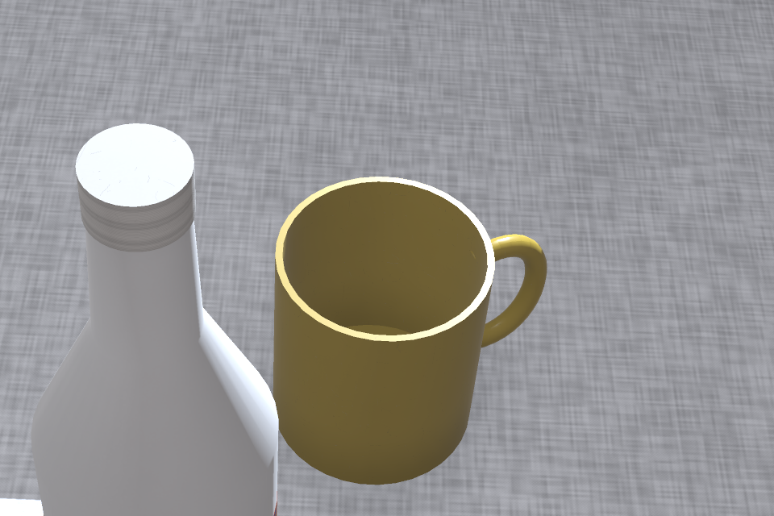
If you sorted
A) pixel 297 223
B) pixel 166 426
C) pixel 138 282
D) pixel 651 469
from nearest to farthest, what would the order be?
pixel 138 282 < pixel 166 426 < pixel 297 223 < pixel 651 469

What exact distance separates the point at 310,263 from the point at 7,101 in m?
0.24

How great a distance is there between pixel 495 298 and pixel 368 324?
0.07 metres

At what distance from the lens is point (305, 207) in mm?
670

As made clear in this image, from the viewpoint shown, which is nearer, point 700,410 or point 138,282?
point 138,282

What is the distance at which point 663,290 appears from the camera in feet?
2.58

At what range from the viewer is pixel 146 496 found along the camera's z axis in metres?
0.46

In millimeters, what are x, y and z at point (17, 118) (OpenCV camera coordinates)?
(-197, -74, 839)

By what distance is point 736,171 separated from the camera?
84.8cm

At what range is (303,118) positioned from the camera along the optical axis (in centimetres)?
85.3

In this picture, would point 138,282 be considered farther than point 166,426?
No

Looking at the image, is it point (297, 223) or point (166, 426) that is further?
point (297, 223)

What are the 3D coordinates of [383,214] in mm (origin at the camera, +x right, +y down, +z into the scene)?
(-2, -19, 698)

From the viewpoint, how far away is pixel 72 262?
77.5cm

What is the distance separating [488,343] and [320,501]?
0.11 metres

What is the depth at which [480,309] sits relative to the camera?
0.65m

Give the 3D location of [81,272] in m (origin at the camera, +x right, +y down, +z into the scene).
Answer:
(-0.149, 0.007, 0.771)

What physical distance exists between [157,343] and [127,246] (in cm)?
4.0

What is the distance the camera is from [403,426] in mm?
670

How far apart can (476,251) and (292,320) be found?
87 mm

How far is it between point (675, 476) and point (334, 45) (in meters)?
0.33

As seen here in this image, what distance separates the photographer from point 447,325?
2.072 feet

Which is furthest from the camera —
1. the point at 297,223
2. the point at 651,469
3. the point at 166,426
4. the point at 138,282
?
the point at 651,469
